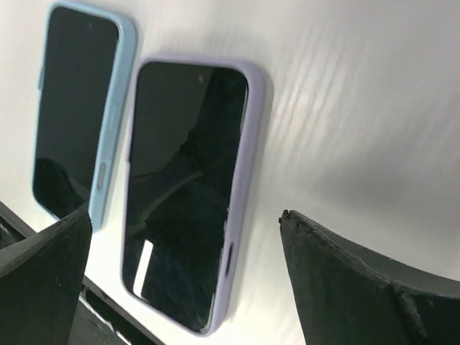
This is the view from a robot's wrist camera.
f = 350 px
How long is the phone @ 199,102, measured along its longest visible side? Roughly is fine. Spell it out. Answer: fifteen centimetres
